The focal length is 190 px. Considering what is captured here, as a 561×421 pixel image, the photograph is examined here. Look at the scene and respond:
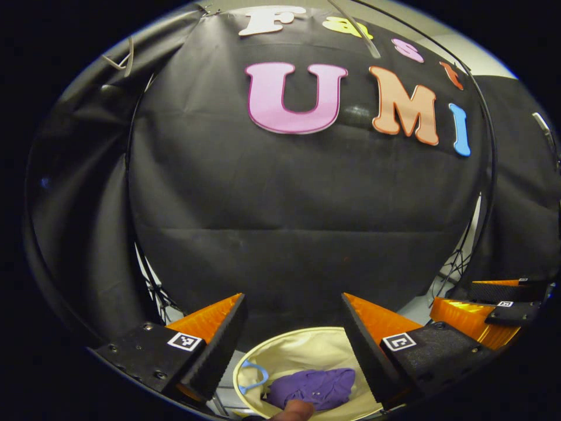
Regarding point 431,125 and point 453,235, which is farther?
point 453,235

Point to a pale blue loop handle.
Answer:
[251, 376]

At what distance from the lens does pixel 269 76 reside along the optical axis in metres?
0.39

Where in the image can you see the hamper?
[294, 351]

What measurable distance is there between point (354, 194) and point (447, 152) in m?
0.43

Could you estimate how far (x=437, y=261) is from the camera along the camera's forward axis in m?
0.53

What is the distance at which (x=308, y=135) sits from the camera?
0.43 metres

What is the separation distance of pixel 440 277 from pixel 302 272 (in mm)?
1266

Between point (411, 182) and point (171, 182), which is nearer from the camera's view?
point (171, 182)

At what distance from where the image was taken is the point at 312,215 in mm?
469

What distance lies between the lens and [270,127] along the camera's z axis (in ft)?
1.39

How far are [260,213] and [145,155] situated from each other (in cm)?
36.2

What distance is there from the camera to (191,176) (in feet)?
1.34

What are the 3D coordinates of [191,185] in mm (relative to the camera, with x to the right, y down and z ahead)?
(-214, -70, 411)

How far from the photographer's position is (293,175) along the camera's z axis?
0.45 metres

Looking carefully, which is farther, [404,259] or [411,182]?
[404,259]

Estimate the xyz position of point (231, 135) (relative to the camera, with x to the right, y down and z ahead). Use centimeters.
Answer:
(-12.1, -20.7, 41.2)

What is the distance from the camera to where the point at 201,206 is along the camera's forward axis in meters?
0.42

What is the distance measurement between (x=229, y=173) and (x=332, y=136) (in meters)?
0.28
